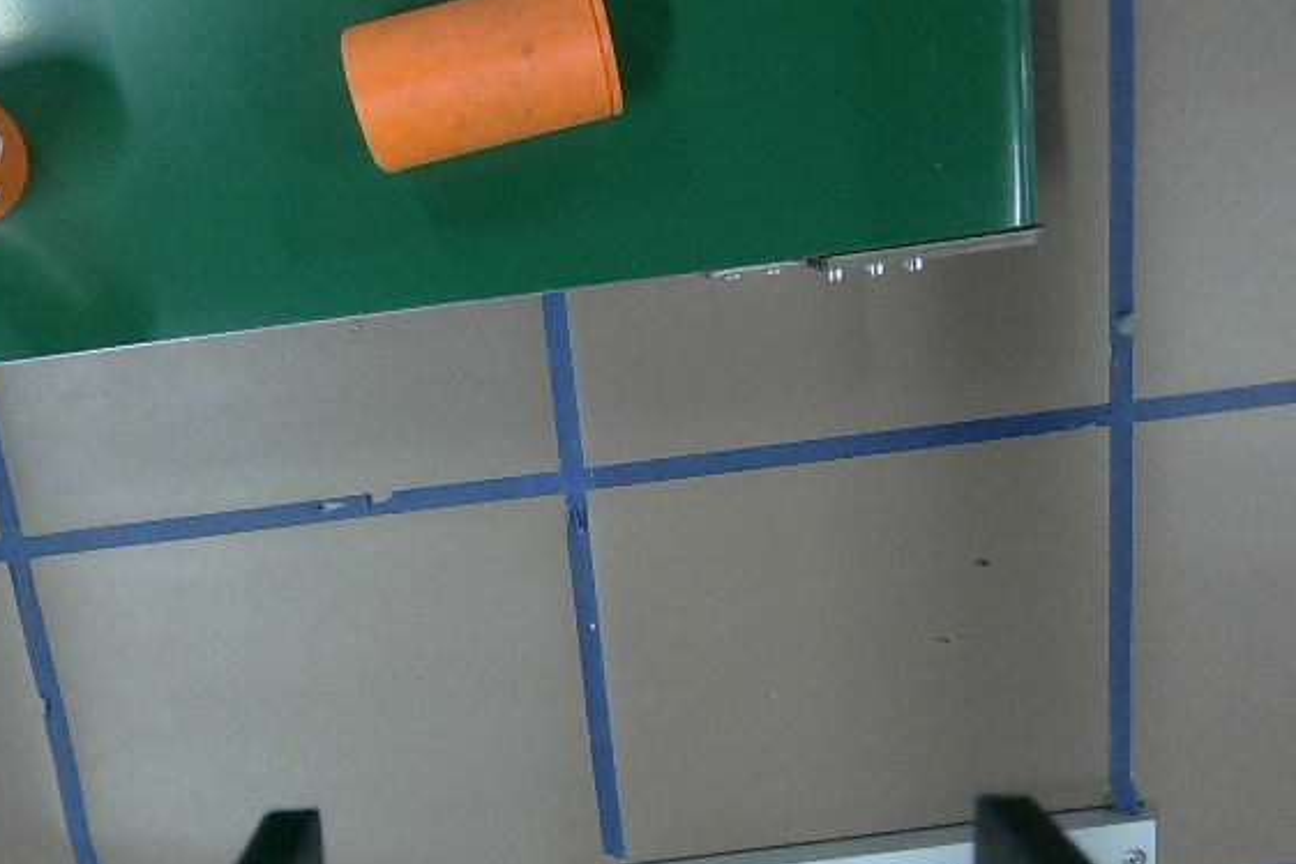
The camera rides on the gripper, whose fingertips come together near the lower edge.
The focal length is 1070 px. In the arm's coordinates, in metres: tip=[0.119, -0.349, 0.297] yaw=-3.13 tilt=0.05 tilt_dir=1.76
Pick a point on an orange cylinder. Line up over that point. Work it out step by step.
Orange cylinder: pixel (503, 65)
Where the gripper would land: (585, 459)
Offset right in the image ≈ -0.025 m
Offset up in the image ≈ 0.143 m
Image right, in the arm's axes = (cos(yaw), sin(yaw)) = (cos(-3.13), sin(-3.13)) = (-1.000, -0.012)
Image up, in the arm's axes = (-sin(yaw), cos(yaw)) = (0.012, -1.000)
Move = offset right × image right + offset up × image up = -0.025 × (-1.000, -0.012) + 0.143 × (0.012, -1.000) = (0.027, -0.143) m
Goal = tip + move = (0.119, -0.349) + (0.027, -0.143) = (0.146, -0.492) m
Distance to move = √(0.027² + (-0.143)²) = 0.146 m
Lined up before the move (within 0.02 m)? 0.146 ≥ 0.02, so no
